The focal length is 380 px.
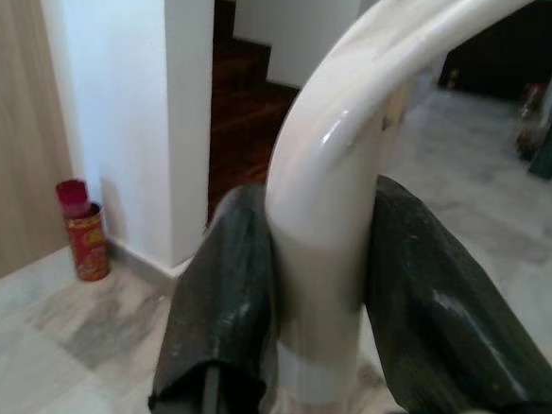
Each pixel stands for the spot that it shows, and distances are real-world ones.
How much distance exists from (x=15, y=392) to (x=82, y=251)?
371mm

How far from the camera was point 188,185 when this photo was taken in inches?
39.95

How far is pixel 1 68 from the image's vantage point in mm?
910

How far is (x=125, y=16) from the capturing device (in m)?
0.86

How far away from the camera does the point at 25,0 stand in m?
0.90

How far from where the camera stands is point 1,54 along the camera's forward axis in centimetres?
90.1

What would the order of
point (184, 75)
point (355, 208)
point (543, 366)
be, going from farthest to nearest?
point (184, 75), point (543, 366), point (355, 208)

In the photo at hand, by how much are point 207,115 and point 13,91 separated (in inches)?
19.73

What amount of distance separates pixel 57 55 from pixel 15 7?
0.14 metres

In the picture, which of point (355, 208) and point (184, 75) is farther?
point (184, 75)

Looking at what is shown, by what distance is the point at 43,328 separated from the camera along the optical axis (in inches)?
39.94

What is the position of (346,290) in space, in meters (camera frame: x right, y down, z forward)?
(0.014, 0.016, 0.075)

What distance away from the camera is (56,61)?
1.02 m

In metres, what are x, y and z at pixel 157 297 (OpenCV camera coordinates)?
(-0.359, 0.273, 1.154)

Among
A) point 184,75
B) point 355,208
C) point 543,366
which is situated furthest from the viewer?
point 184,75

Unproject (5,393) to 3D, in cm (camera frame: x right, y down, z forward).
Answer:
(-61.7, 42.5, 86.5)

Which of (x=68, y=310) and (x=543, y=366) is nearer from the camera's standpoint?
(x=543, y=366)

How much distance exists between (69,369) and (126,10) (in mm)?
867

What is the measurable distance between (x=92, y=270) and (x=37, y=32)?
26.54 inches

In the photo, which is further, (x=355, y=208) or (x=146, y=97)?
(x=146, y=97)

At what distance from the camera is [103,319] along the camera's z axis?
3.477ft

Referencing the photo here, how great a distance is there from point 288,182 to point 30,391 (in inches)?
42.46

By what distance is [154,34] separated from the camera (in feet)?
2.76
